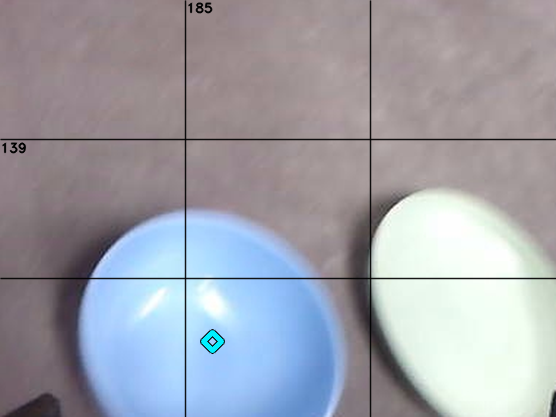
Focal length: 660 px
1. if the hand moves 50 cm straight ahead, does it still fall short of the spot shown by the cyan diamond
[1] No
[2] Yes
1
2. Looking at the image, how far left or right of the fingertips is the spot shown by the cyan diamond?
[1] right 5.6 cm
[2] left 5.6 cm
2
